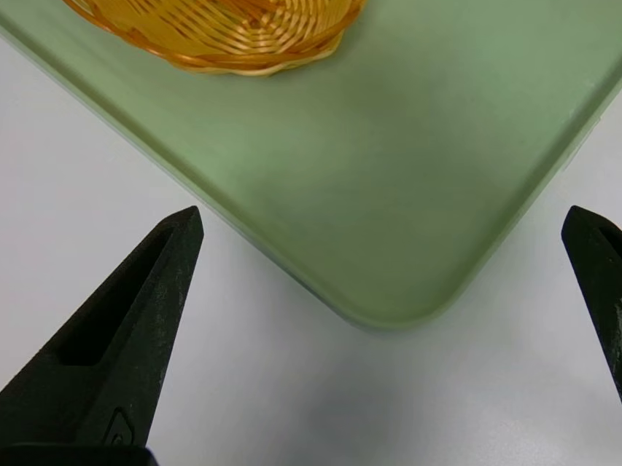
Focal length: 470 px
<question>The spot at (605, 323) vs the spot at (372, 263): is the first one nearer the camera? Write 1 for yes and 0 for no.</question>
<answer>1</answer>
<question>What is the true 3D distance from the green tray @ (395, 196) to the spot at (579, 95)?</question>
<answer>Straight line: 9.5 centimetres.</answer>
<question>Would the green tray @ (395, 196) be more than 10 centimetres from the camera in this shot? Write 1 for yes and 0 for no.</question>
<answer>1</answer>
